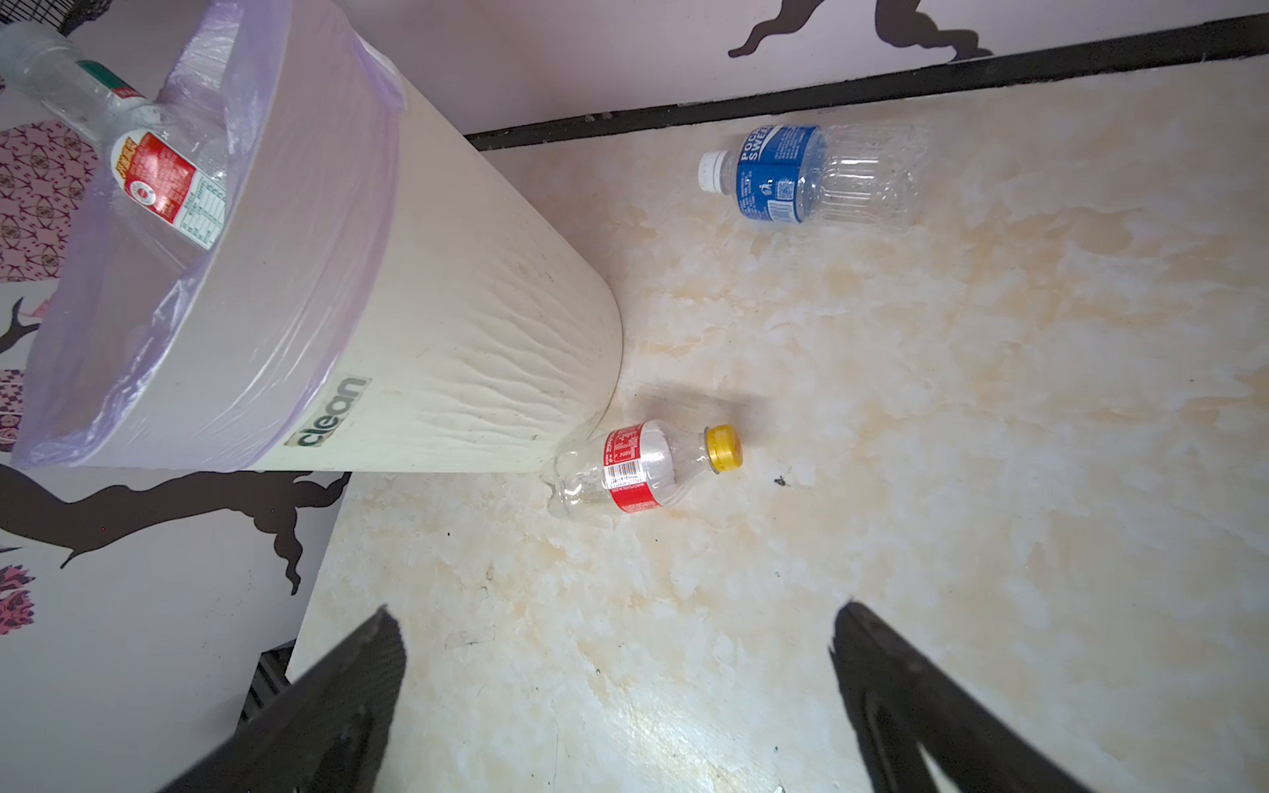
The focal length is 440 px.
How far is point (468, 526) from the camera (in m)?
0.473
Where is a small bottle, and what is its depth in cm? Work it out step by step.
Position in the image: (632, 469)
Endpoints: (550, 486), (740, 445)
Span in pixels = sqrt((740 - 550)^2 + (486 - 445)^2) = 194 px
Actual span ≈ 15.2 cm
Distance = focal length * actual span / span in pixels = 440 * 15.2 / 194 = 34.5 cm
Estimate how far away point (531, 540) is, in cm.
42.7
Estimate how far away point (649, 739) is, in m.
0.330
